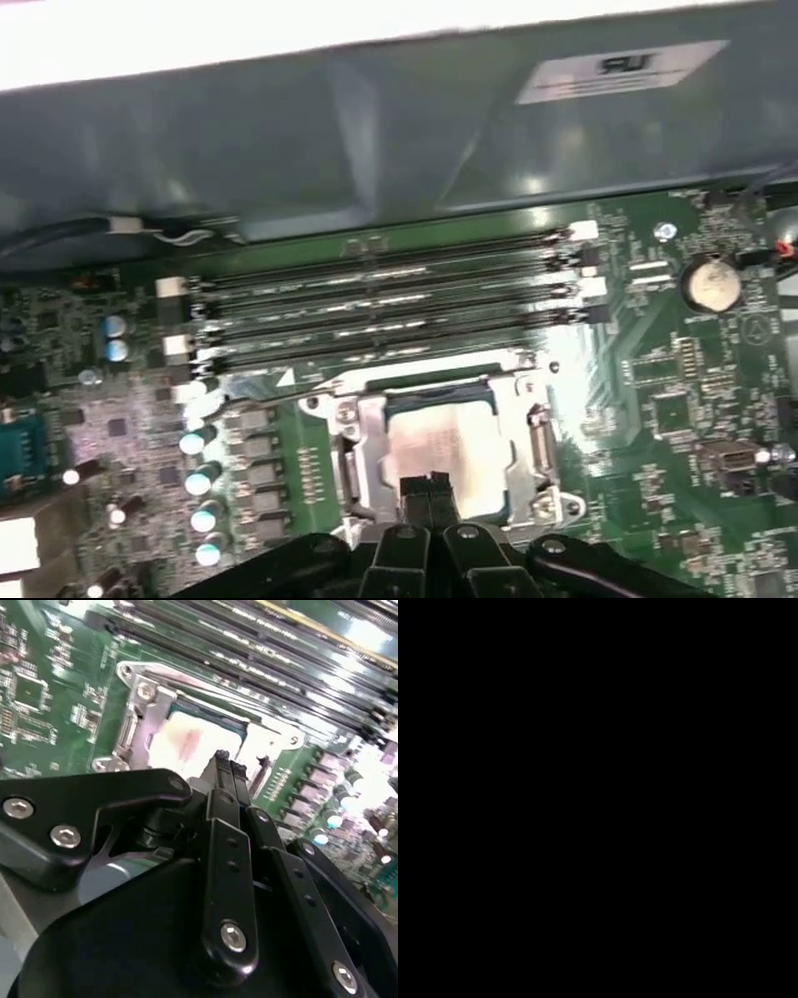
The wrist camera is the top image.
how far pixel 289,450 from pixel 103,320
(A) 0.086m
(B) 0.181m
A

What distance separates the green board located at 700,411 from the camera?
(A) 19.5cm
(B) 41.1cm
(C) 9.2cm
A

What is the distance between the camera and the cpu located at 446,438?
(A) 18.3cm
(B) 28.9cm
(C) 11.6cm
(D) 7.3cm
A

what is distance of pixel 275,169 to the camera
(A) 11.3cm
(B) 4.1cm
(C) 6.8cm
A

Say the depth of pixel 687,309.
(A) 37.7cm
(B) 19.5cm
B

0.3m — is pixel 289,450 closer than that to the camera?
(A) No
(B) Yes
B

